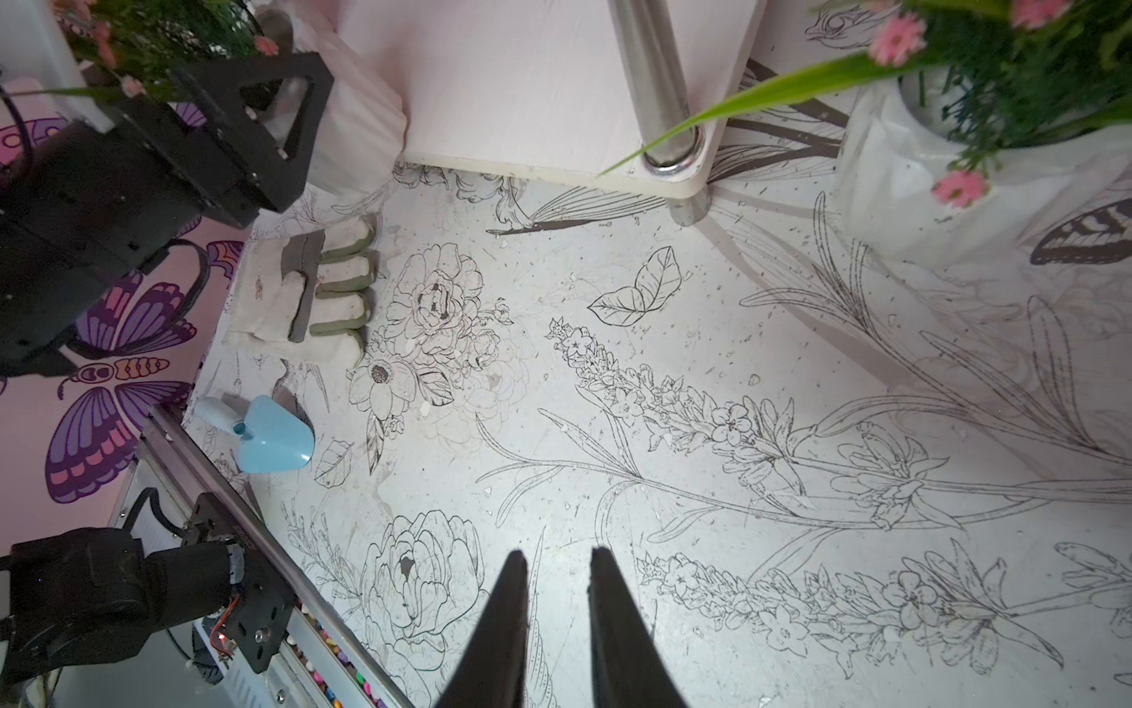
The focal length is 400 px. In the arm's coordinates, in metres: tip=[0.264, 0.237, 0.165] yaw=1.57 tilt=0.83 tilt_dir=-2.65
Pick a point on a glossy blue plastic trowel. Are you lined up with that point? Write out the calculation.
Glossy blue plastic trowel: pixel (270, 433)
Where the gripper would land if it went straight down: (683, 505)
Offset right in the image ≈ -0.390 m
Offset up in the image ≈ 0.043 m
Image right, in the arm's axes = (cos(yaw), sin(yaw)) = (cos(1.57), sin(1.57)) = (0.001, 1.000)
Image up, in the arm's axes = (-sin(yaw), cos(yaw)) = (-1.000, 0.001)
Move = offset right × image right + offset up × image up = -0.390 × (0.001, 1.000) + 0.043 × (-1.000, 0.001) = (-0.043, -0.390) m
Target = tip + move = (0.264, 0.237) + (-0.043, -0.390) = (0.221, -0.153) m
Length of the move = √((-0.043)² + (-0.390)²) = 0.392 m
Lined up (within 0.02 m)? 0.392 ≥ 0.02, so no
